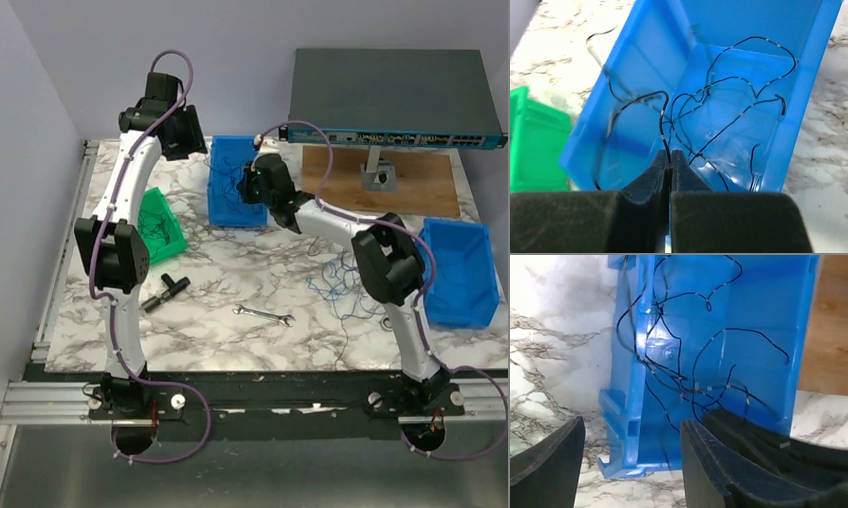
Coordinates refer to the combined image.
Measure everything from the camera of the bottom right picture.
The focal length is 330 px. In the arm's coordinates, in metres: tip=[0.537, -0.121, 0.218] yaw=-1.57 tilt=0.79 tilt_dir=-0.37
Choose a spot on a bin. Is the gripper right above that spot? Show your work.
Bin: at (771, 274)
Going straight down, the gripper lands at: (575, 378)
Error right in the image ≈ 0.166 m
Error up in the image ≈ 0.098 m
Image right, in the arm's axes = (cos(yaw), sin(yaw)) = (cos(-1.57), sin(-1.57)) = (0.001, -1.000)
Image up, in the arm's axes = (-sin(yaw), cos(yaw)) = (1.000, 0.001)
Move = error right × image right + error up × image up = 0.166 × (0.001, -1.000) + 0.098 × (1.000, 0.001) = (0.098, -0.166) m
Target = tip + move = (0.537, -0.121) + (0.098, -0.166) = (0.635, -0.287) m
Length of the move = √(0.098² + (-0.166)²) = 0.193 m
Lined up (within 0.02 m)? 0.193 ≥ 0.02, so no
